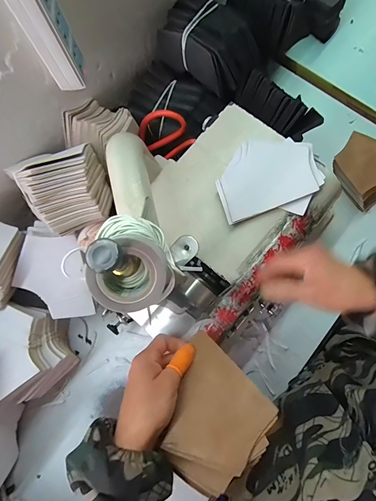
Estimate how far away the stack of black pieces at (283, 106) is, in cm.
48.4
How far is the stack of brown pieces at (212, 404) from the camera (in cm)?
33.5
